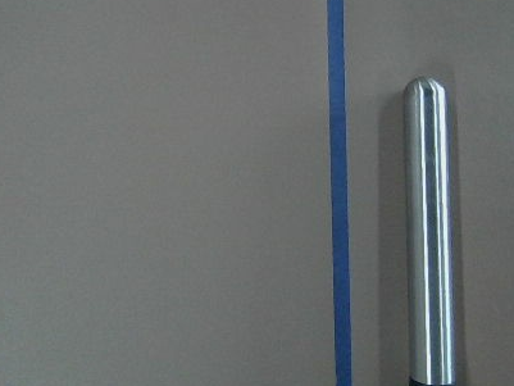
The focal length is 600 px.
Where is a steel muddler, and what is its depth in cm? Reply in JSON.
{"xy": [426, 246], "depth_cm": 34.6}
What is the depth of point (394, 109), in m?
0.362
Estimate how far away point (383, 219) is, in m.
0.360
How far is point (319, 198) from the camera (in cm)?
36.0
